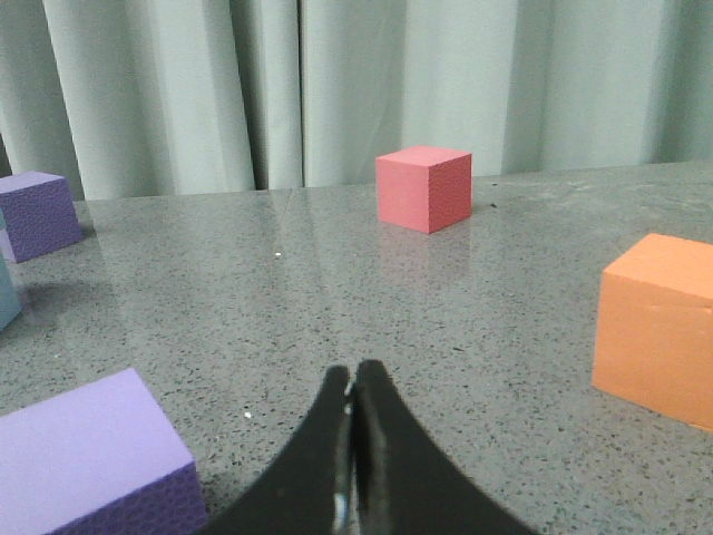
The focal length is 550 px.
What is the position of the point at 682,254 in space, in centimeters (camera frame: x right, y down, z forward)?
(15.0, 0.0, 25.3)

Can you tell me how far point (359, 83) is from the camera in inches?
24.06

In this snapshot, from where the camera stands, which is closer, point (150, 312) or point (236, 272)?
point (150, 312)

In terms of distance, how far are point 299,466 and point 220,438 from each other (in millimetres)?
187

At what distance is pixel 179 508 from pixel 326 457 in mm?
96

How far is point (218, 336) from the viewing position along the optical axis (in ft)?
1.089

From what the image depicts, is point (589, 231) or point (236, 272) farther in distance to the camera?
point (589, 231)

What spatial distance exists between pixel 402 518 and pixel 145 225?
1.698 ft

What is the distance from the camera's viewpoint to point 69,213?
49.2cm

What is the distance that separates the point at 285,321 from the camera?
1.126 feet

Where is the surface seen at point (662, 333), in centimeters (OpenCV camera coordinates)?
(13.0, 3.3, 23.3)

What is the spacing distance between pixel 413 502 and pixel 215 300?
32.5 centimetres

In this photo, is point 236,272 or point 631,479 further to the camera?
point 236,272

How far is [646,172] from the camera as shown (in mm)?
603

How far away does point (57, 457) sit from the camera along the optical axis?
0.510 feet

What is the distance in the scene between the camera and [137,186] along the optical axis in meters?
0.657

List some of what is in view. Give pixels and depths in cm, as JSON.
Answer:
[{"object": "red cube", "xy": [423, 187], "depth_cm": 45.7}, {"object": "orange cube", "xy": [660, 326], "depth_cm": 23.2}, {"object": "purple cube", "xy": [95, 461], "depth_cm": 15.3}]

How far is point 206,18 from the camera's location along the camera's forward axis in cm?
56.5
